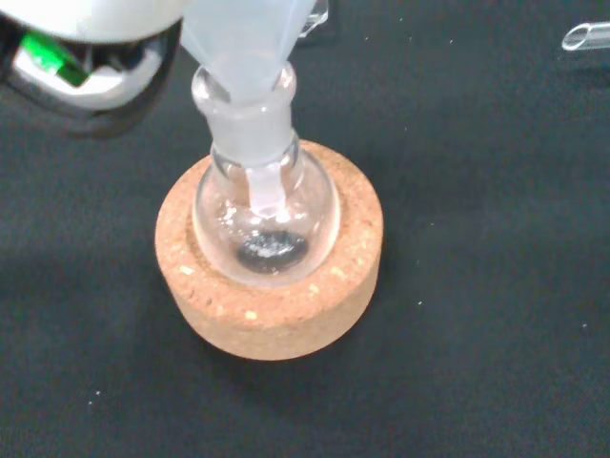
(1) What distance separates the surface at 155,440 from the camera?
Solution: 0.195 meters from the camera.
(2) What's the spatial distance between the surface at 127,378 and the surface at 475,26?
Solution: Approximately 0.241 meters.
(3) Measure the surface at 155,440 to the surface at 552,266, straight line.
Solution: About 0.157 meters, straight-line.
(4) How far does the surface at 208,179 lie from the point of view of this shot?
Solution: 0.194 meters, roughly.
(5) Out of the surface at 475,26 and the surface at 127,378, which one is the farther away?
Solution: Looks like the surface at 475,26.
